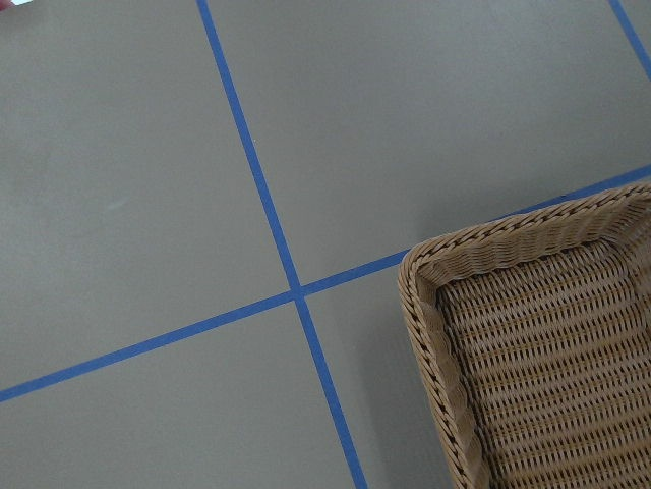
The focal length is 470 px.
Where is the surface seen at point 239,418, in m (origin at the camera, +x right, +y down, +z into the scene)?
(-0.078, 0.156, 0.430)

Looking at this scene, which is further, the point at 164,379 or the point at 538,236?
the point at 164,379

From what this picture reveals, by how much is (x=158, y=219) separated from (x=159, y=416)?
0.611 feet

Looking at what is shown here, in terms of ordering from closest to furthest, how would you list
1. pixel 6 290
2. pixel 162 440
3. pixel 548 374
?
pixel 548 374 < pixel 162 440 < pixel 6 290

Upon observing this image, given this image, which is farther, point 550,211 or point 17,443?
point 17,443

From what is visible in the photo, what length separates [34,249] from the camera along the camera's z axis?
1.541ft

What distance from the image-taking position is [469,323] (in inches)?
16.36

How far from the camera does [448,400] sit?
0.355 meters

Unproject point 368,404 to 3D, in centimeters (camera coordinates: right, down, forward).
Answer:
(3.9, 14.3, 42.6)

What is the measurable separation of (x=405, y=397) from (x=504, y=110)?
11.55 inches

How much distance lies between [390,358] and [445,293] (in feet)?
0.252

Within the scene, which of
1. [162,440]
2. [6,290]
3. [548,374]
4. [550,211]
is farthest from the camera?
[6,290]

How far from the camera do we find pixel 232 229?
462 mm

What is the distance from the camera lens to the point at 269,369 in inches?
17.19

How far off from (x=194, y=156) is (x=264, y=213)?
0.310 feet

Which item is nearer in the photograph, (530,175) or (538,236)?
(538,236)

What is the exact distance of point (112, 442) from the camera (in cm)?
43.3

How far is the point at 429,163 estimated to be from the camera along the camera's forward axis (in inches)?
18.22

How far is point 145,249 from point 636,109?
0.499m

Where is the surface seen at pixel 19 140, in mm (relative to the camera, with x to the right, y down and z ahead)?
(-319, -111, 492)

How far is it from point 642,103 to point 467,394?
1.091 feet

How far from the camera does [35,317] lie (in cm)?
45.8

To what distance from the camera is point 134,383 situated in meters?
0.441
